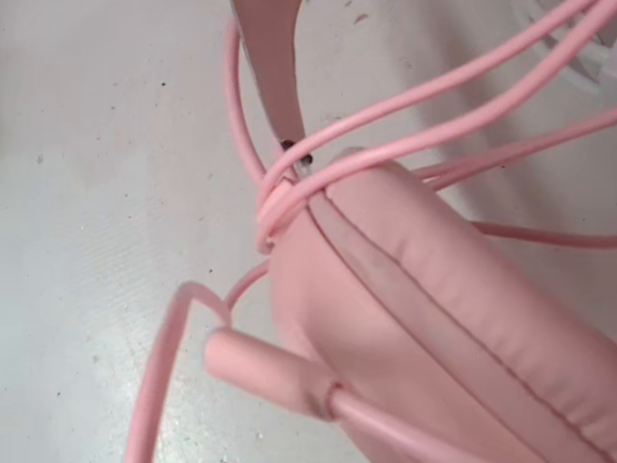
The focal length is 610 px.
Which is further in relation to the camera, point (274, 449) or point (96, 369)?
point (96, 369)

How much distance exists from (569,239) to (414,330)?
0.197 m

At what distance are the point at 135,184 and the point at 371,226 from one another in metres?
0.248

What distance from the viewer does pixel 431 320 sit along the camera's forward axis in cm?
13.8

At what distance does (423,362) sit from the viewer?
0.137 meters

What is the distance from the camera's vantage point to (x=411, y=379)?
0.139 metres

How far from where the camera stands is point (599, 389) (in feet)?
0.441

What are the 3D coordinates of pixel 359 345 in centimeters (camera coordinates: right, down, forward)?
(0.9, 2.3, 14.4)

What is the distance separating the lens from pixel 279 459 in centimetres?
31.2

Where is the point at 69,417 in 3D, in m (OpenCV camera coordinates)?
(-0.137, 0.100, 0.336)

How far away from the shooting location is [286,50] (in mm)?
232

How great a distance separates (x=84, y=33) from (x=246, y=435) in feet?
0.902

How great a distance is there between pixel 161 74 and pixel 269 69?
0.608ft

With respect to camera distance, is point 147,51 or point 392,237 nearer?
point 392,237

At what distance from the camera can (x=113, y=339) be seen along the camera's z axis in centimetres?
34.3

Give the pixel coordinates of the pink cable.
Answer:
[142,411]

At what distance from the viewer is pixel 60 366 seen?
0.344 m

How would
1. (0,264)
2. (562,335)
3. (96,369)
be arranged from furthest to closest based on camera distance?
1. (0,264)
2. (96,369)
3. (562,335)
